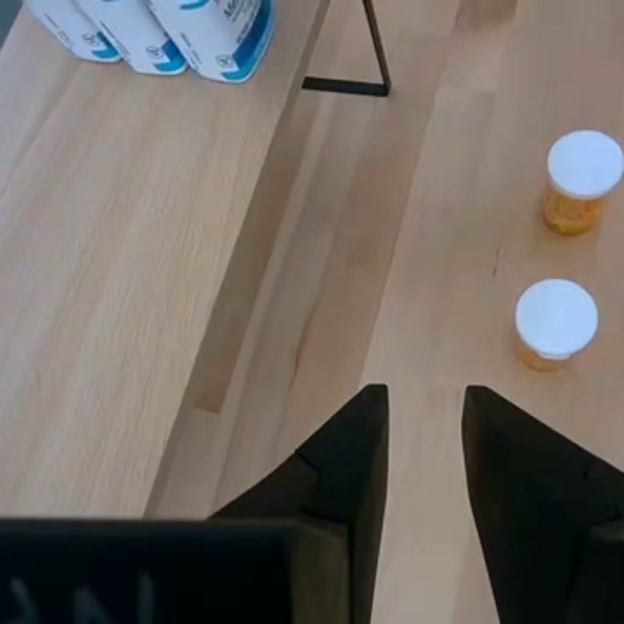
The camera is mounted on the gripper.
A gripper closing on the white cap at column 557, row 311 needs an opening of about 4.5cm.
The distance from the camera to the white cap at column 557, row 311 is 32.0cm.
